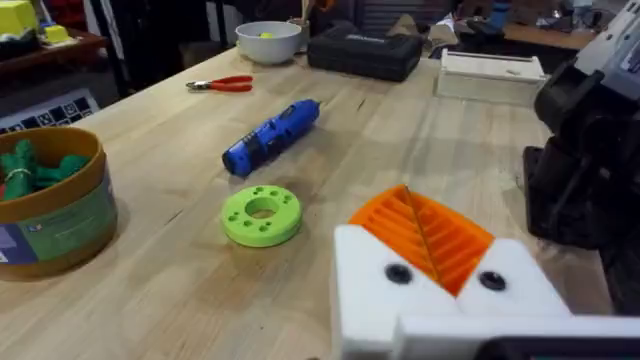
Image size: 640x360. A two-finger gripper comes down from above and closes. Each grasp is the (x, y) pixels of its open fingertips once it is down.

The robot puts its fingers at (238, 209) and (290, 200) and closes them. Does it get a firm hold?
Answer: No

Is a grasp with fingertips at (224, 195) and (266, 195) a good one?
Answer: No

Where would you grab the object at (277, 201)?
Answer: [[255, 261], [263, 216]]

